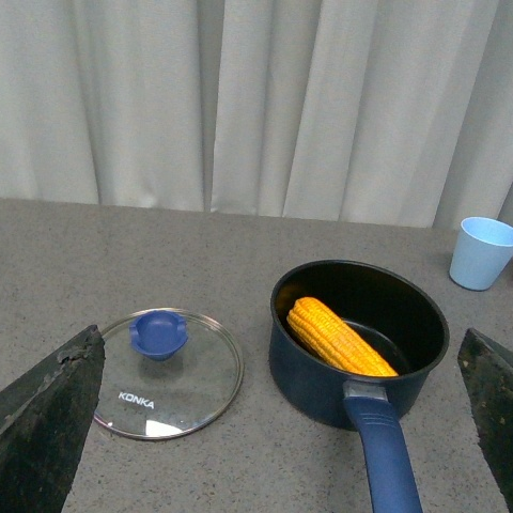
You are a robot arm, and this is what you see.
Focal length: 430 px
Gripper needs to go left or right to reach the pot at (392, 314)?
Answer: Right.
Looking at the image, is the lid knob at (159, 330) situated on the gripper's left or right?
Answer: Left.
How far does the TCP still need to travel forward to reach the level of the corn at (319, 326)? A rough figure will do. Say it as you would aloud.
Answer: Ten inches.
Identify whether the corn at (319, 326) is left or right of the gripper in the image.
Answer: Right.
